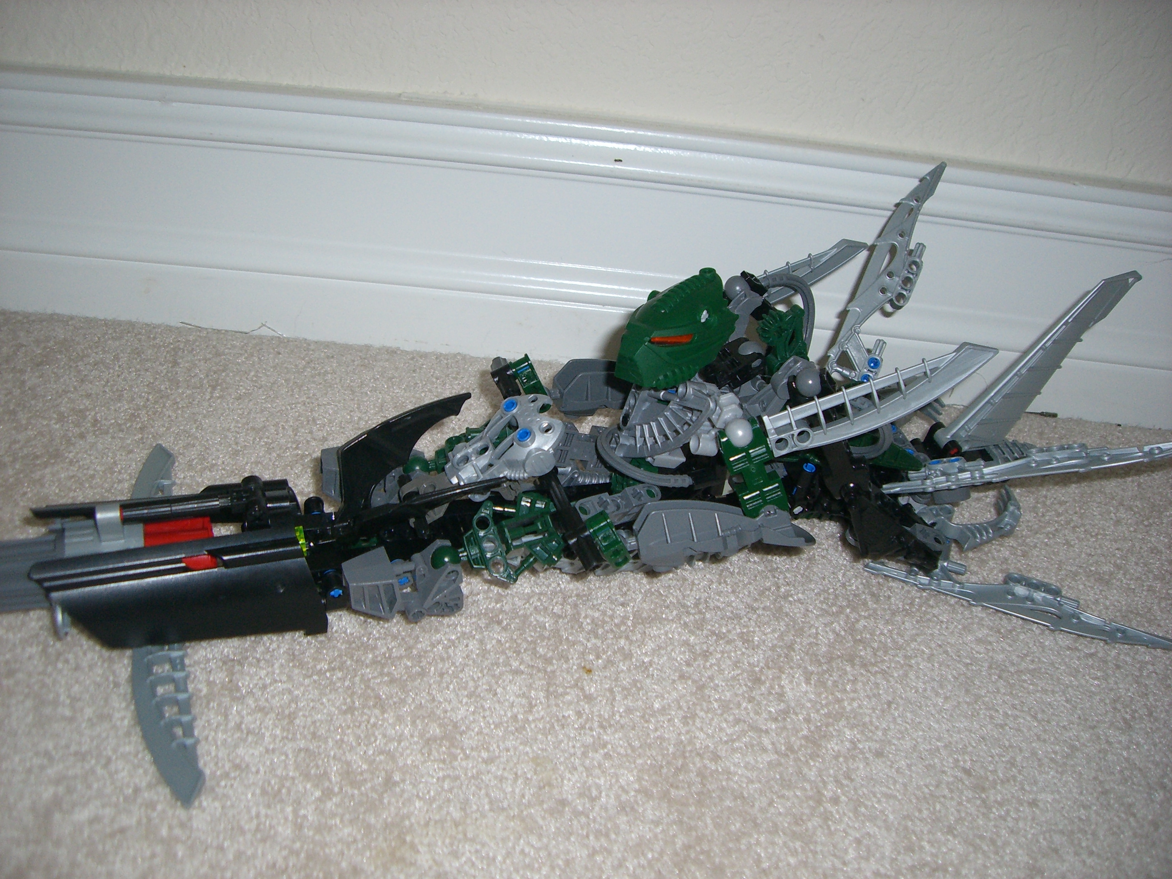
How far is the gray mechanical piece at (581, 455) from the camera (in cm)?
48.9
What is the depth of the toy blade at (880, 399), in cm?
46.4
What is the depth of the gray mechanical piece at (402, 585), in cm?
43.7
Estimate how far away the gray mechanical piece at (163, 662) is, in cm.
42.2
